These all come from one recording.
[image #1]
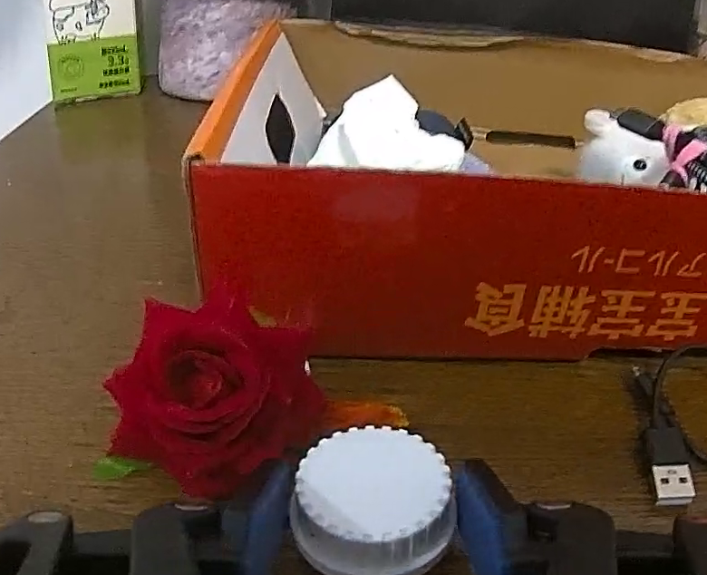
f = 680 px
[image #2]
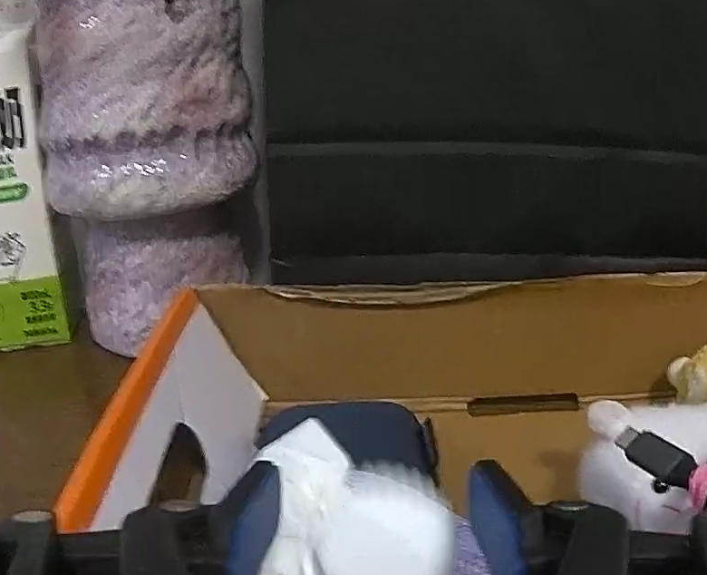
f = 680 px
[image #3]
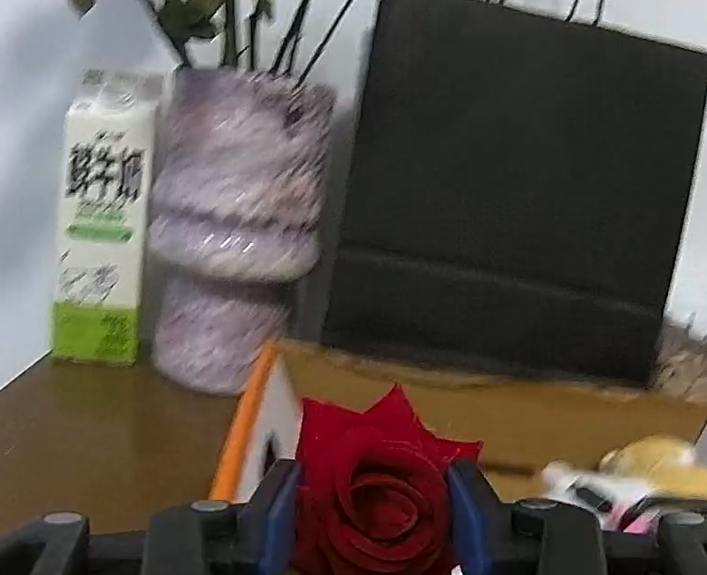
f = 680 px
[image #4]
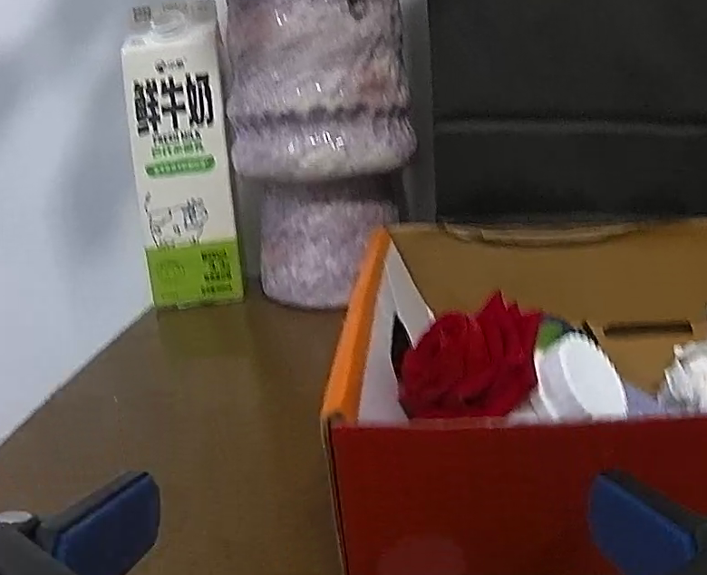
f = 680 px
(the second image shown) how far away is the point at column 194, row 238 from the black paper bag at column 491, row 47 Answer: approx. 19.8 cm
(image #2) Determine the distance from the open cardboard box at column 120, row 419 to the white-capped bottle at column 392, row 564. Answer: approx. 9.8 cm
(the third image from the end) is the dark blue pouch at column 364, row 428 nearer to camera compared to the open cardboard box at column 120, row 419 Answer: no
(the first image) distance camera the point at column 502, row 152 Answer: approx. 39.3 cm
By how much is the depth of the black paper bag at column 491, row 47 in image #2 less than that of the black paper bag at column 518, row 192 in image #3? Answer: 13.7 cm
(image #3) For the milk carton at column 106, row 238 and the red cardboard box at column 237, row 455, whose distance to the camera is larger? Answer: the milk carton
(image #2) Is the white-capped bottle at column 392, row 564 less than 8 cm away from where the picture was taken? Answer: no
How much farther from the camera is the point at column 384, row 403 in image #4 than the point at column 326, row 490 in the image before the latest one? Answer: 8.4 cm
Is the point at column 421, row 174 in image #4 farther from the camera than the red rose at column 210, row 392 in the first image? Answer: yes
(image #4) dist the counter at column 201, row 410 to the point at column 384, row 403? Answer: approx. 15.2 cm
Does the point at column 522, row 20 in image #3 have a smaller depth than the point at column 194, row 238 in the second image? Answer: no
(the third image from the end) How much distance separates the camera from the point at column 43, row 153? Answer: approx. 38.6 cm
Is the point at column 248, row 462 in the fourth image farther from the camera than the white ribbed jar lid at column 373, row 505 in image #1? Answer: yes
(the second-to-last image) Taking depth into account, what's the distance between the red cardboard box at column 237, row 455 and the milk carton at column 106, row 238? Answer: approx. 28.7 cm
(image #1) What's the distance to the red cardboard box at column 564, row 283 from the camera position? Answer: approx. 20.7 cm
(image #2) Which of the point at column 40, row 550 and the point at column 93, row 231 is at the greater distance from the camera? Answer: the point at column 93, row 231
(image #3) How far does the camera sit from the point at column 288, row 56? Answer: approx. 44.5 cm
